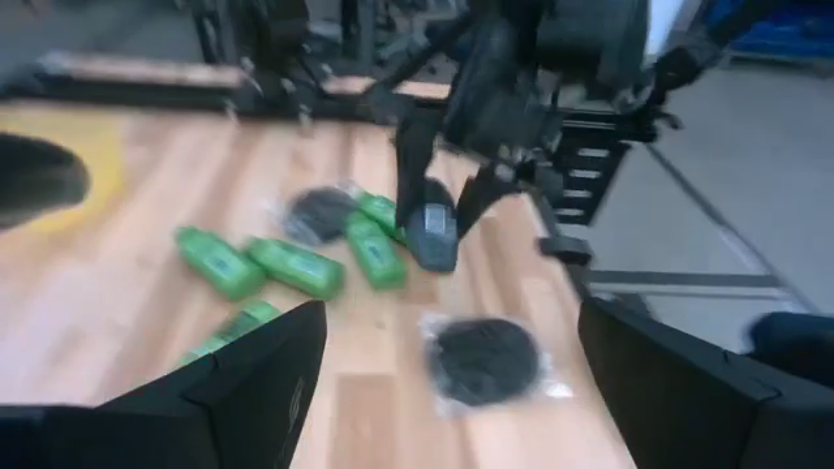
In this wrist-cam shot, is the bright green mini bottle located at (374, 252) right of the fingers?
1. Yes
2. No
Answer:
2
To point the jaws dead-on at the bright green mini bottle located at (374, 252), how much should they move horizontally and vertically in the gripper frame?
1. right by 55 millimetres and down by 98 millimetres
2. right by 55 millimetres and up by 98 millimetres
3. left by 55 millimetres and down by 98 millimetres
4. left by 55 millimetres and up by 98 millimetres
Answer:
3
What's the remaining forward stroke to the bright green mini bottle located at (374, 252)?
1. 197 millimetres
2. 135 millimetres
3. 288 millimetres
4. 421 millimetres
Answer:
3
